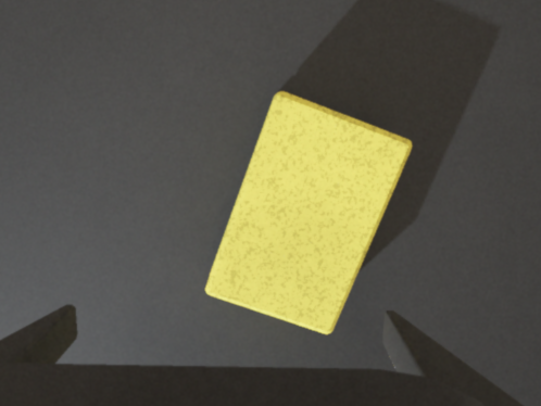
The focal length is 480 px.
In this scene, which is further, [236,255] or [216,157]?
[216,157]

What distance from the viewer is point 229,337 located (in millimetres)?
238

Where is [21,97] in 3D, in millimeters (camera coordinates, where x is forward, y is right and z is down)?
(213, -109, -46)

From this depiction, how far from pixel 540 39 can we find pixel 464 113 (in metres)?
0.044

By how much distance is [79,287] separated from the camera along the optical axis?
23.1cm

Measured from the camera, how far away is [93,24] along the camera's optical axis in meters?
0.207

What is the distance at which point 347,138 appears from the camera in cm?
18.7

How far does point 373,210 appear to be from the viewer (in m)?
0.193

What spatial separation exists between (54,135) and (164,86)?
2.12 inches

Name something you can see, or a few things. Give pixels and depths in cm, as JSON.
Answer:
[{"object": "sponge", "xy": [306, 213], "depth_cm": 19.3}]

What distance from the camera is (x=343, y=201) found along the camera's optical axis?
0.631 ft

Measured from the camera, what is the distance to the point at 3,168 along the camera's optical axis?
0.719ft

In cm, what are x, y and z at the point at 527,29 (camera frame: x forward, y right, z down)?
(21.0, 11.1, -7.5)

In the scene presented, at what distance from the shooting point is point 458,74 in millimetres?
214

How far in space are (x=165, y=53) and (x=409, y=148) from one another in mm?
110

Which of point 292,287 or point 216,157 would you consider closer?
point 292,287

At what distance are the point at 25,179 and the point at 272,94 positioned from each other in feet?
0.387
